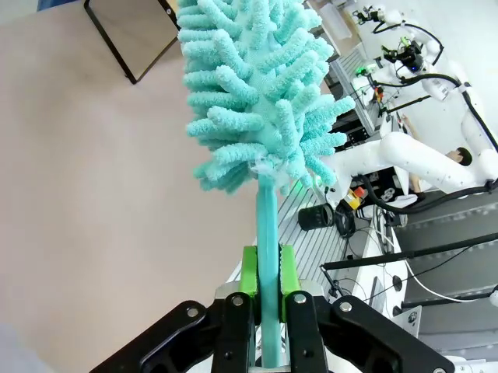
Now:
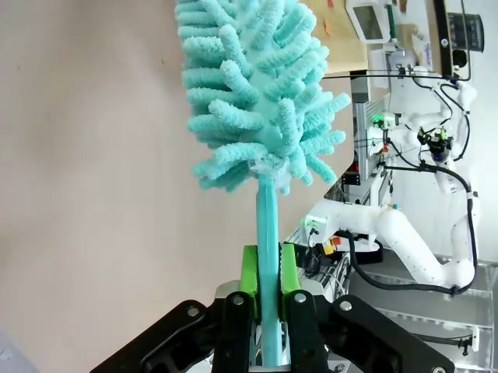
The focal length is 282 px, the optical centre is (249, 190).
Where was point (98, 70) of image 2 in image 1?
[34, 98]
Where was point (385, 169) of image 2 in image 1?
[389, 113]
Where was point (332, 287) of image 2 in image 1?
[375, 240]
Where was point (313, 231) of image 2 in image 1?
[327, 189]
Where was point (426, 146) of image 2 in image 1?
[399, 62]
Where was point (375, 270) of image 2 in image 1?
[425, 216]
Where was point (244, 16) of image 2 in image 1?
moved
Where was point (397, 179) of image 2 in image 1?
[407, 119]
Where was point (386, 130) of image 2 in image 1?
[369, 74]
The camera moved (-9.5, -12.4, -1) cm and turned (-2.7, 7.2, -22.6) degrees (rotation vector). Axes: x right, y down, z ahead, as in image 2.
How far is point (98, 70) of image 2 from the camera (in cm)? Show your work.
In image 1: (34, 98)
Lens distortion: too large to triangulate
Depth by eye: about 27.0 cm
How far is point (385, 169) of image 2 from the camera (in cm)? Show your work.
In image 1: (389, 113)
Lens distortion: too large to triangulate
Depth by eye: about 238.9 cm
